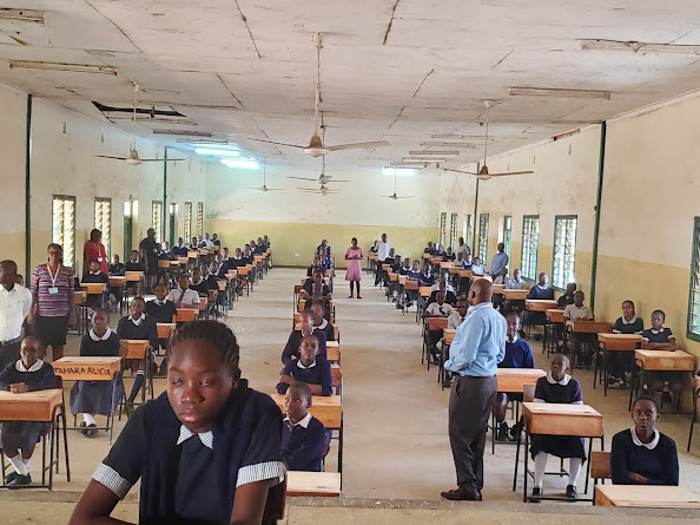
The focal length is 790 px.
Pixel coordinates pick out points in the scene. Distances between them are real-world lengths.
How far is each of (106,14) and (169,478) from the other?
4998 millimetres

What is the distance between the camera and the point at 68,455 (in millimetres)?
5959

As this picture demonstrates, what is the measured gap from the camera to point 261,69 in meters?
8.12

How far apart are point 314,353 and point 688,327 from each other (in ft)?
15.2

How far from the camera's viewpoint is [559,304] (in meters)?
11.7

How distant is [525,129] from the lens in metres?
13.0

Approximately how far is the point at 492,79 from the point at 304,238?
20.0m

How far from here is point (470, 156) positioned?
19004mm

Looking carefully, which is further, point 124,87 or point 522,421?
point 124,87

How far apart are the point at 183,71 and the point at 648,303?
6.09 metres

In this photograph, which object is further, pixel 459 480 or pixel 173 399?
pixel 459 480

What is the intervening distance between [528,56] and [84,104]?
7.39 metres

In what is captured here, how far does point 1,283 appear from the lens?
6.79m

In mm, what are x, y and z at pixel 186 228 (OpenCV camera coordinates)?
(-5014, -1044, 24441)

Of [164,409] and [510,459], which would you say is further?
[510,459]

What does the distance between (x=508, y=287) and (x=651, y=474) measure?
958 cm

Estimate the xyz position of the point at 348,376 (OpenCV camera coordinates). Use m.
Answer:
(-0.02, 1.41, 9.66)

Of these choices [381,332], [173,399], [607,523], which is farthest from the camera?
[381,332]

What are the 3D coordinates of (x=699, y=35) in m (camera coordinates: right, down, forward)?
(2.64, -1.71, 5.94)

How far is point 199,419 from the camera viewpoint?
1.76 metres

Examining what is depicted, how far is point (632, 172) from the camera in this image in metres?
10.2

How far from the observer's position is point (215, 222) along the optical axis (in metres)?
28.0

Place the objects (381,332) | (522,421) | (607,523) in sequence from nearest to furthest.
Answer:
(607,523) < (522,421) < (381,332)
